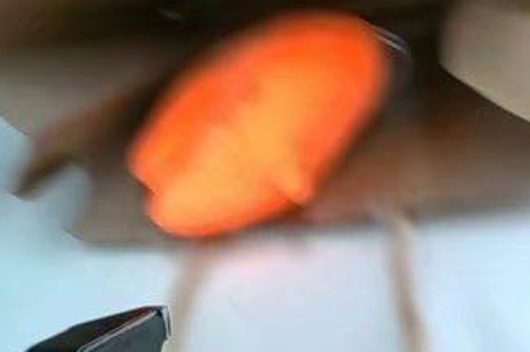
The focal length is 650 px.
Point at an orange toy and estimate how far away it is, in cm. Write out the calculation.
Location: (261, 121)
Endpoints: (161, 228), (356, 18)
Apparent size = √((356 - 161)² + (228 - 18)²) = 287 px
Actual size ≈ 11.2 cm
Depth = focal length · actual size / apparent size = 650 · 11.2 / 287 = 25.4 cm
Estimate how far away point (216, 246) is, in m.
0.250
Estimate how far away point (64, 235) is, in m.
0.284
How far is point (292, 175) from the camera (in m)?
0.228
